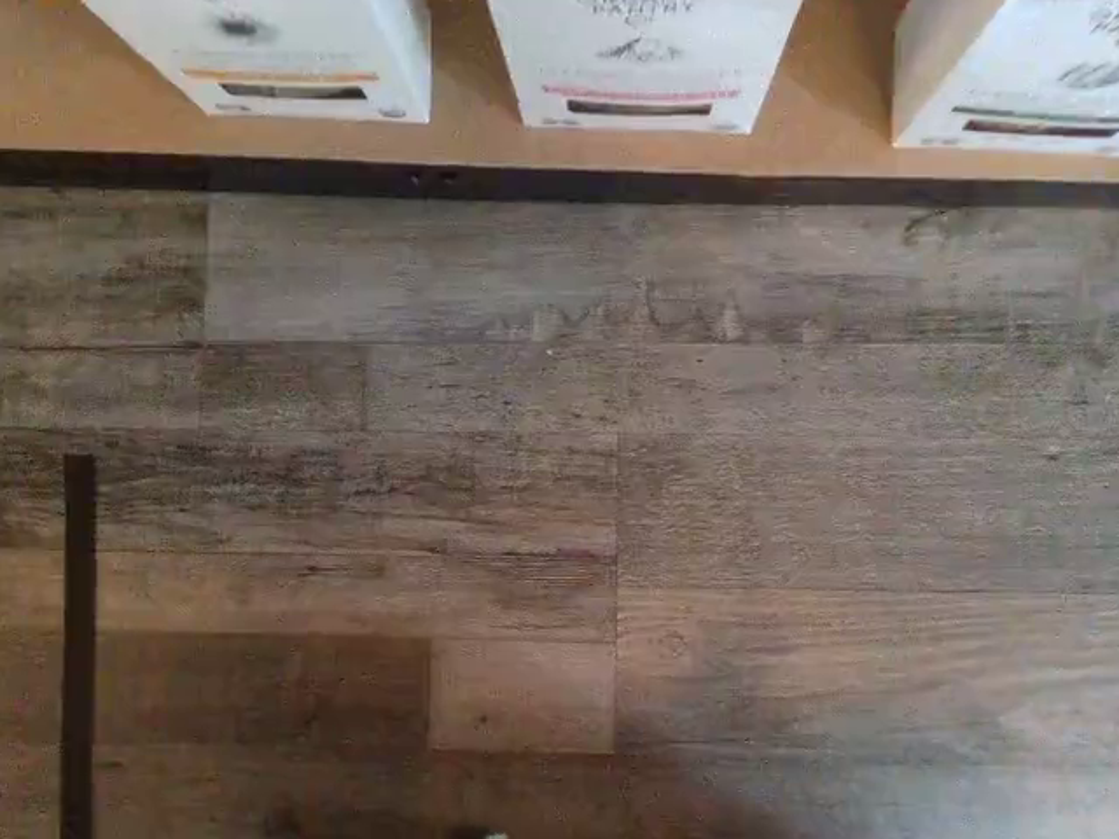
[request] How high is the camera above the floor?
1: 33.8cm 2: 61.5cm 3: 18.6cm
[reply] 2
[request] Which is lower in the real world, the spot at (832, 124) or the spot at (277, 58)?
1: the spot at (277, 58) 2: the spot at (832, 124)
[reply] 2
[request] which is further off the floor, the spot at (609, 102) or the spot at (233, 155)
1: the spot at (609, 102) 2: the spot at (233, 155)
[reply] 1
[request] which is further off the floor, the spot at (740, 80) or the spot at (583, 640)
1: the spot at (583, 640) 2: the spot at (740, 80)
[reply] 2
